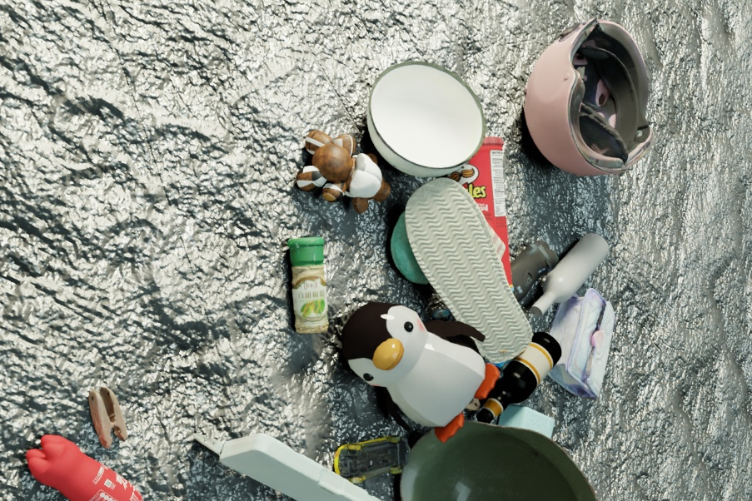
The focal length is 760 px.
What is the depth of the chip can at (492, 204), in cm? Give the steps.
Edge pixels: (499, 137), (509, 283)
Physical size across the line of sight ≈ 20.5 cm
Size in pixels = sqrt((509 - 499)^2 + (283 - 137)^2) = 146 px
Depth = focal length * physical size / size in pixels = 760 * 20.5 / 146 = 106.7 cm
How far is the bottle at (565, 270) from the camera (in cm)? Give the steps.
Edge pixels: (603, 238), (533, 314)
Physical size across the line of sight ≈ 16.9 cm
Size in pixels = sqrt((603 - 533)^2 + (314 - 238)^2) = 103 px
Depth = focal length * physical size / size in pixels = 760 * 16.9 / 103 = 124.7 cm
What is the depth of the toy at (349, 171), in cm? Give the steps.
Edge pixels: (306, 151), (388, 182)
Physical size across the line of sight ≈ 10.6 cm
Size in pixels = sqrt((388 - 306)^2 + (182 - 151)^2) = 88 px
Depth = focal length * physical size / size in pixels = 760 * 10.6 / 88 = 91.5 cm
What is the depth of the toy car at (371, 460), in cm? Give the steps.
Edge pixels: (332, 466), (408, 452)
Physical size across the line of sight ≈ 9.6 cm
Size in pixels = sqrt((408 - 332)^2 + (466 - 452)^2) = 77 px
Depth = focal length * physical size / size in pixels = 760 * 9.6 / 77 = 94.8 cm
